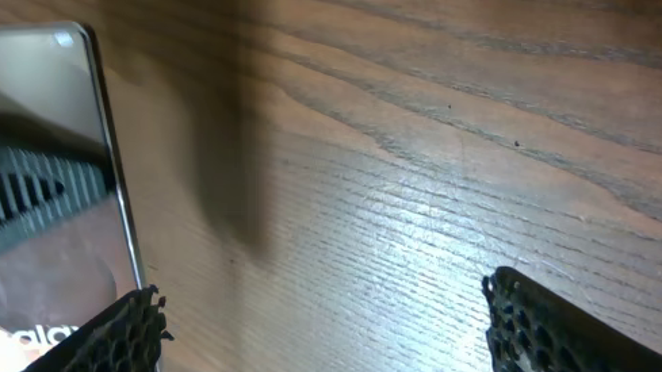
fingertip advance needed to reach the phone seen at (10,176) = 2.4 inches
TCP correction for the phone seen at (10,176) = 4.0 inches left and 0.1 inches up
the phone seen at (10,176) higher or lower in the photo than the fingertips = higher
